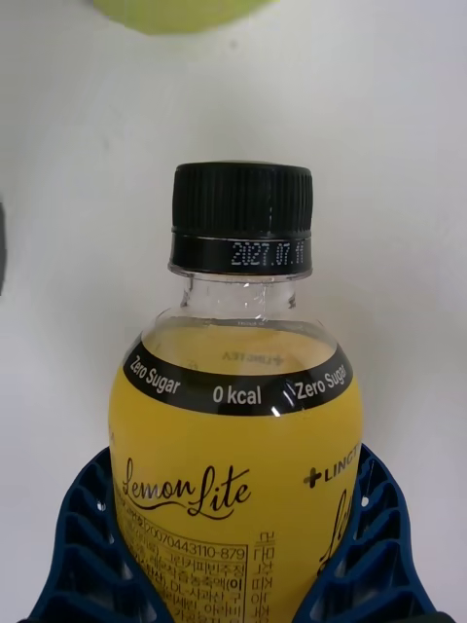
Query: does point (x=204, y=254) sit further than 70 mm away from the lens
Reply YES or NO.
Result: YES
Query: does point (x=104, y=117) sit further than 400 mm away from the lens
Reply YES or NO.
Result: NO
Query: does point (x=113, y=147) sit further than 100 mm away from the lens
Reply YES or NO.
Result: YES
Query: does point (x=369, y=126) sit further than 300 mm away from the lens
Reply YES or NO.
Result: NO
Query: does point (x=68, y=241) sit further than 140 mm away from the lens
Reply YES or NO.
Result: YES
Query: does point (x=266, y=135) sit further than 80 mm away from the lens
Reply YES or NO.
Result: YES
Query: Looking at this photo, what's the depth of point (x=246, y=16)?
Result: 161 mm
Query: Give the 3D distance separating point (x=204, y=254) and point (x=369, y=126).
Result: 109 mm
